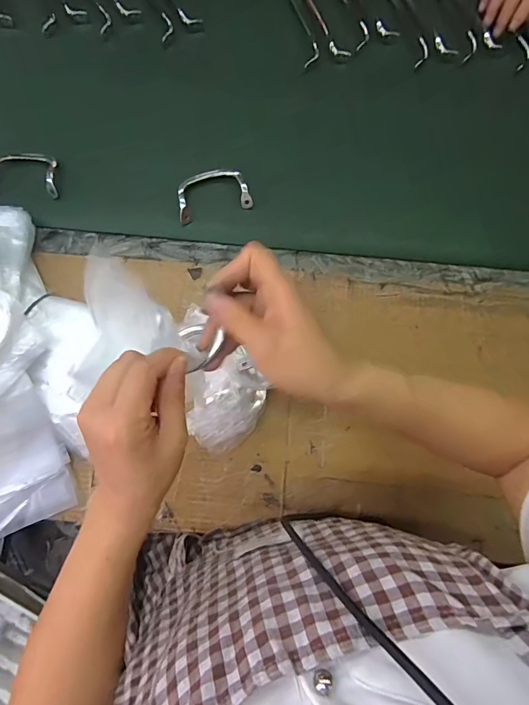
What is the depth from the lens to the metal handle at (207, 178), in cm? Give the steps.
Opposite edges: (178, 205), (249, 187)
Physical size across the view ≈ 9.9 cm
Size in the image = sqrt((249 - 178)^2 + (205 - 187)^2) = 73 px
Focal length ≈ 400 px
Distance = focal length * physical size / size in the image = 400 * 9.9 / 73 = 54.2 cm
